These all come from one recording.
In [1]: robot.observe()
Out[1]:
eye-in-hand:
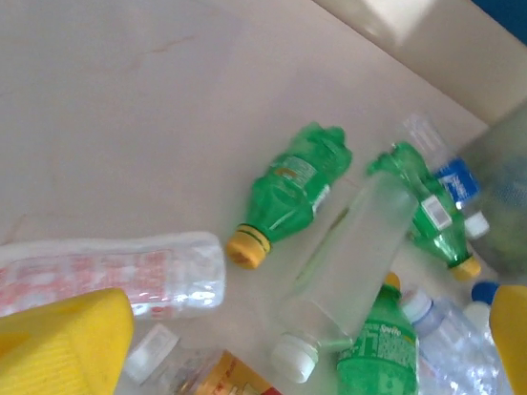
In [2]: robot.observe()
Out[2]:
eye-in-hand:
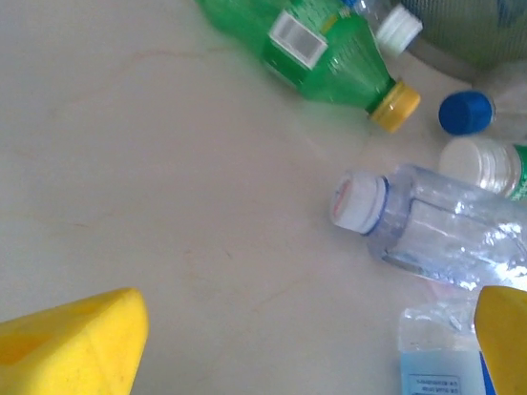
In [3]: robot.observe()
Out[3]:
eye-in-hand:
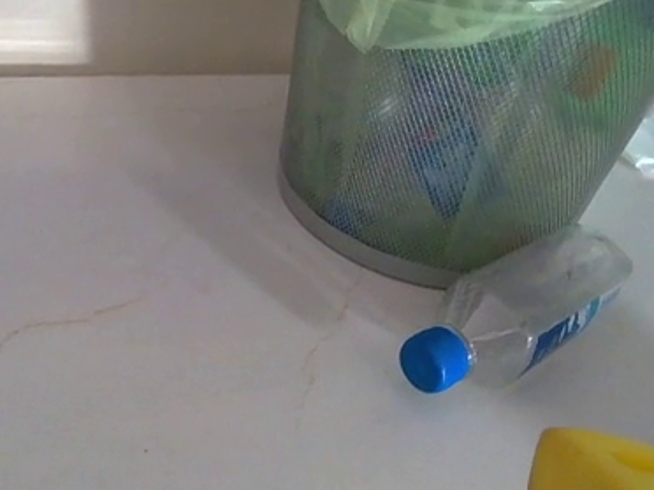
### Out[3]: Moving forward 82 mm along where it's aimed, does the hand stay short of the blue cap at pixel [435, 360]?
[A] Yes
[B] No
A

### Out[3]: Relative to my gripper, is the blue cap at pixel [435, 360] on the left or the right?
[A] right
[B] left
A

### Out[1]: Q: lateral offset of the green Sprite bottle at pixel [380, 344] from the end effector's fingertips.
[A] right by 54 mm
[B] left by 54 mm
A

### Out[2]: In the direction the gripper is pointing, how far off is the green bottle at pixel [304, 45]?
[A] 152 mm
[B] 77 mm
A

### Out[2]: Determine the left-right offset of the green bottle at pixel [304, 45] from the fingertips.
Left by 3 mm

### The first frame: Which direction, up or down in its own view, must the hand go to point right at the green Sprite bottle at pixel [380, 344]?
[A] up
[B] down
B

